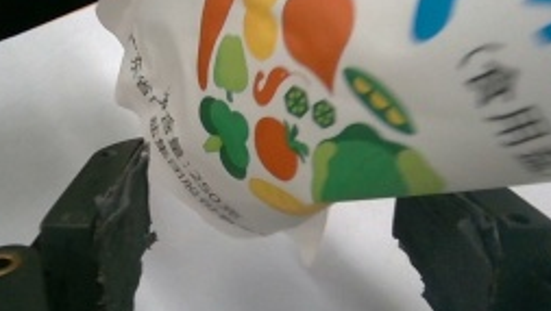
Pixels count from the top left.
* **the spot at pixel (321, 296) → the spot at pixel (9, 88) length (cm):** 23
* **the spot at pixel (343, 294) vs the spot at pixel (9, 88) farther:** spot at pixel (9, 88)
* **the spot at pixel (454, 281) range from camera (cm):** 8
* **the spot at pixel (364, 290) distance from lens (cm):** 15
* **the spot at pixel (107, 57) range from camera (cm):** 27
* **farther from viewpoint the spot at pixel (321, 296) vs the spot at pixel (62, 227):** spot at pixel (321, 296)
